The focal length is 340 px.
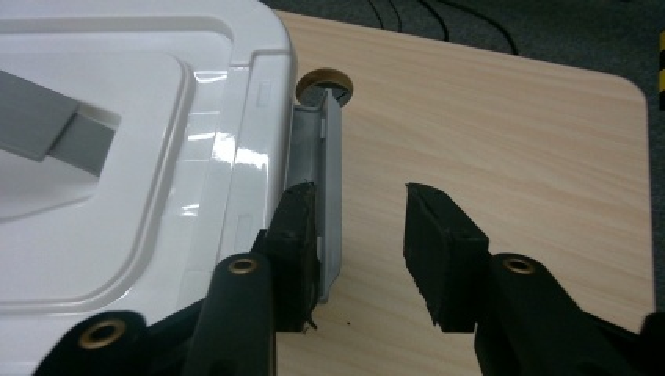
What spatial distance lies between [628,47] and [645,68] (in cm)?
9.2

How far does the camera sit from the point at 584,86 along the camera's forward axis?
0.278 metres

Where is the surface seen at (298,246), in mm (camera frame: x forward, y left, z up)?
(72, 7, -12)

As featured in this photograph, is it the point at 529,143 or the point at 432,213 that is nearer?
the point at 432,213

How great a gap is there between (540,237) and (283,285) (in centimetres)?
21.4

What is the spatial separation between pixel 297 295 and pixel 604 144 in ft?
0.928

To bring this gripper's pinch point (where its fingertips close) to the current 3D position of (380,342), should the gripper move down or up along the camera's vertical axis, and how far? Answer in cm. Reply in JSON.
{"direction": "down", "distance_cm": 8.7}

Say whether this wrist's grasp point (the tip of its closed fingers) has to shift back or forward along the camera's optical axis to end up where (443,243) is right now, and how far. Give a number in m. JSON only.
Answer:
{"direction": "back", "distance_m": 0.039}

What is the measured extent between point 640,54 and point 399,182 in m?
1.344

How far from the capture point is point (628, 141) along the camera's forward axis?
25.3 cm

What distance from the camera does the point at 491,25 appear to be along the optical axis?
1188mm

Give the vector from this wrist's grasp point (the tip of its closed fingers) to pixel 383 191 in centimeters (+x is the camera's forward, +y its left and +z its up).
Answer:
(13.5, -2.8, 0.3)

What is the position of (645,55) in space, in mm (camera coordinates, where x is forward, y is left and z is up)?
(1095, -1011, 427)

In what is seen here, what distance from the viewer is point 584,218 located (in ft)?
0.752

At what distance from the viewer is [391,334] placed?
20.6 cm

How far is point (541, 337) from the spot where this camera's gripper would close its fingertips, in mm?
67

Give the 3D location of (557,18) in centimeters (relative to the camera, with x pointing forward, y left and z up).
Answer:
(118.7, -79.2, 59.6)

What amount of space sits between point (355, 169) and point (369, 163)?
0.012 m

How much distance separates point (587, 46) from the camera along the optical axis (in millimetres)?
1125

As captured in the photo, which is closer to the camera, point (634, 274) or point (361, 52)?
point (634, 274)

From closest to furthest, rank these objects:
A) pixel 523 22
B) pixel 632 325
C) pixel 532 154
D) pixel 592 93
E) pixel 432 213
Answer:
pixel 432 213
pixel 632 325
pixel 532 154
pixel 592 93
pixel 523 22

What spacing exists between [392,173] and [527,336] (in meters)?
0.205

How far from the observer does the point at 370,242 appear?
232mm

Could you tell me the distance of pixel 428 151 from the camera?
0.260 meters

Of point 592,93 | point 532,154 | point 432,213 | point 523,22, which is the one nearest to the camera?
point 432,213

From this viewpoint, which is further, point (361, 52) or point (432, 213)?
point (361, 52)

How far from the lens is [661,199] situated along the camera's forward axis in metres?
0.907
